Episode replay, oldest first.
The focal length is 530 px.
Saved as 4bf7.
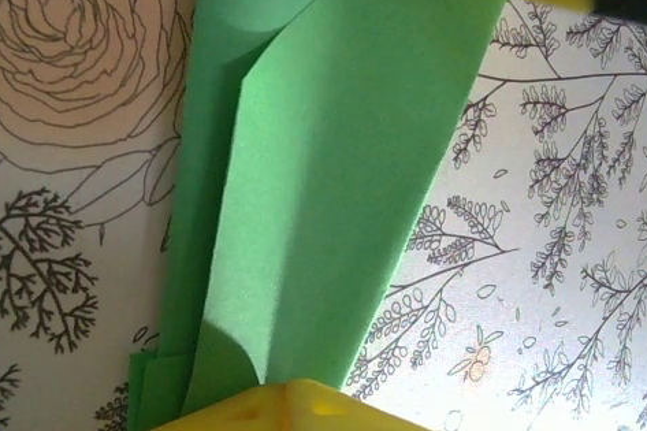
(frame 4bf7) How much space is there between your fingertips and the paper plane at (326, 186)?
Approx. 3.9 cm
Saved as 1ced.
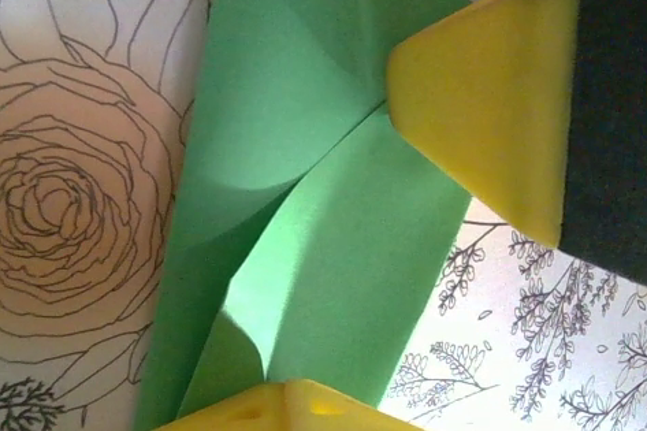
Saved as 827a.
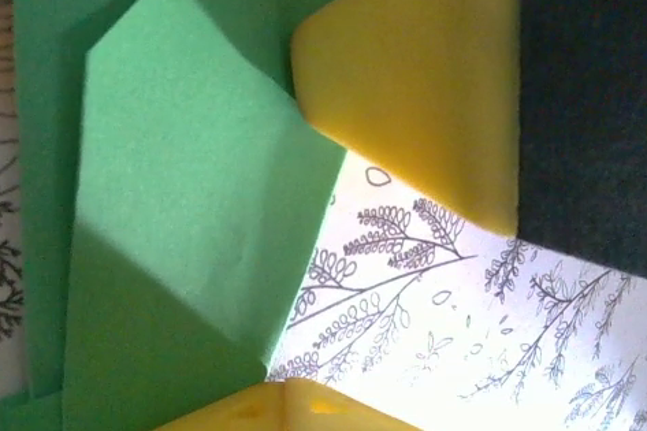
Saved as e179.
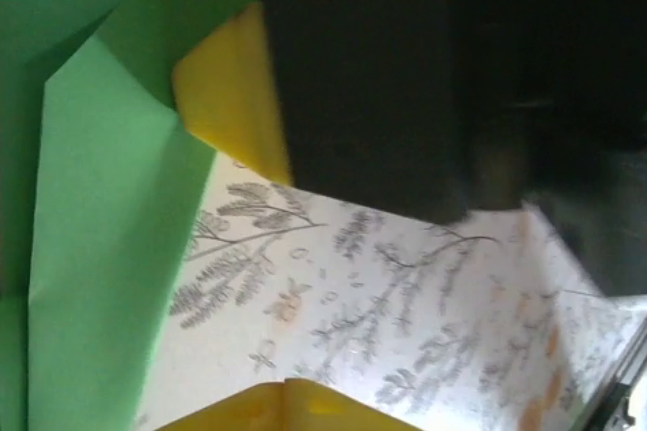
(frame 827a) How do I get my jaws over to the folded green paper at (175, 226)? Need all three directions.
1.6 cm to the left, 3.7 cm up, 0.3 cm back
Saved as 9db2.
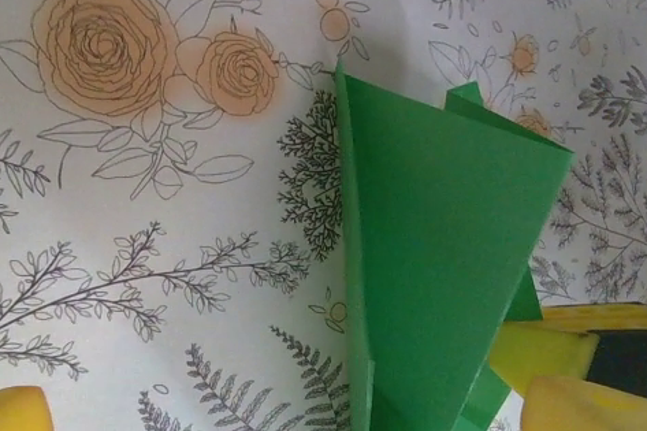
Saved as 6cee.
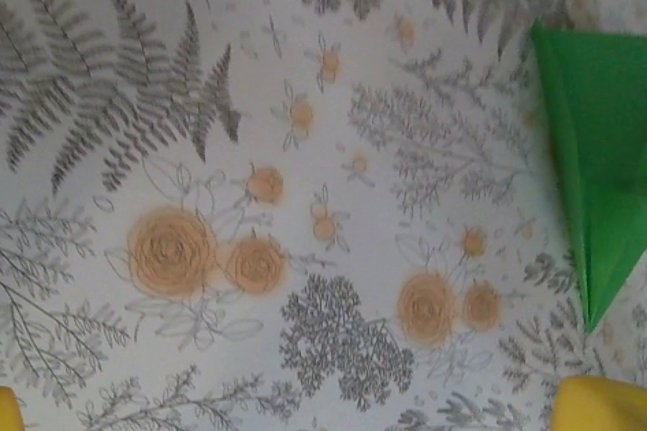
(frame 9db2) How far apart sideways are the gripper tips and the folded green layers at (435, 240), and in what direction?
4.3 cm to the right
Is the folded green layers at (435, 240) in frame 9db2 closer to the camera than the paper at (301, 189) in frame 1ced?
Nope
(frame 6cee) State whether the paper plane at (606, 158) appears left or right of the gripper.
Right
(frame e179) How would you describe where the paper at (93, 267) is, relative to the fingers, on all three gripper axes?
4.2 cm to the left, 0.9 cm up, 3.1 cm forward
